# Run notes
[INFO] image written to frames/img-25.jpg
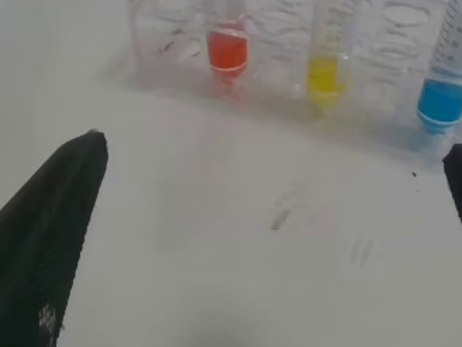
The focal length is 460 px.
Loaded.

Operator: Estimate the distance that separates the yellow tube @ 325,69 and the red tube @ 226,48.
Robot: 7.1 cm.
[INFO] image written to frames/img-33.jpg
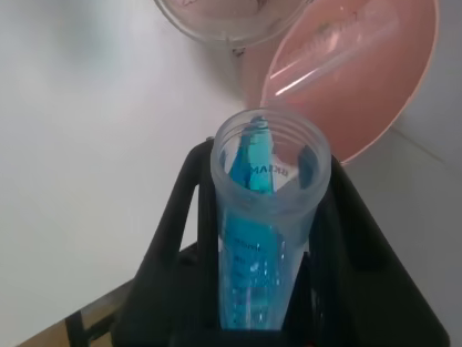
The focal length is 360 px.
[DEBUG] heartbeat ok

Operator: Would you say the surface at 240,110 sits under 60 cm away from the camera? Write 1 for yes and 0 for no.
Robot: 1
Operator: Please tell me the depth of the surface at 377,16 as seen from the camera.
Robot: 26.2 cm.
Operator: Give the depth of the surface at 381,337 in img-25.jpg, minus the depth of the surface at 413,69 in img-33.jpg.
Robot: -5.1 cm.
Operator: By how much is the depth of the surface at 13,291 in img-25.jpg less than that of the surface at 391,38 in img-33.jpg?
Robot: 19.8 cm.
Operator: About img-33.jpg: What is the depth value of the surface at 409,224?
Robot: 42.2 cm.
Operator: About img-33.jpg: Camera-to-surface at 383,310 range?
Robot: 6.9 cm.
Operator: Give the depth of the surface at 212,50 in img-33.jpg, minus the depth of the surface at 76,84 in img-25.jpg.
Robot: -10.2 cm.
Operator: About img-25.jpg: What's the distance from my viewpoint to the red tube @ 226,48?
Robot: 31.4 cm.
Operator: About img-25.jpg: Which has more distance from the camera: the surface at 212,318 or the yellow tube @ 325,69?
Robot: The yellow tube @ 325,69.
